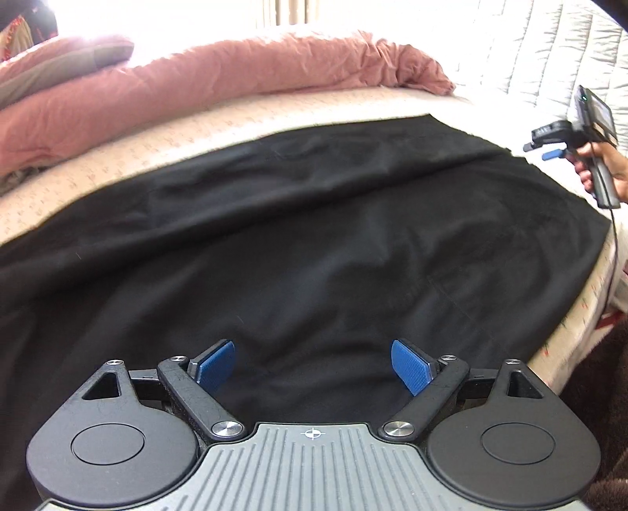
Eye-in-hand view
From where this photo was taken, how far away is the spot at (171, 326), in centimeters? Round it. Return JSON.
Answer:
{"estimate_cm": 16}
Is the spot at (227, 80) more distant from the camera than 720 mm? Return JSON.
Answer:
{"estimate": false}
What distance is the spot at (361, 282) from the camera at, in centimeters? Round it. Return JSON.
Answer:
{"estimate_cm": 20}
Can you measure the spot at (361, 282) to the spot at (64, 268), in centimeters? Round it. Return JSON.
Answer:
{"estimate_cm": 24}
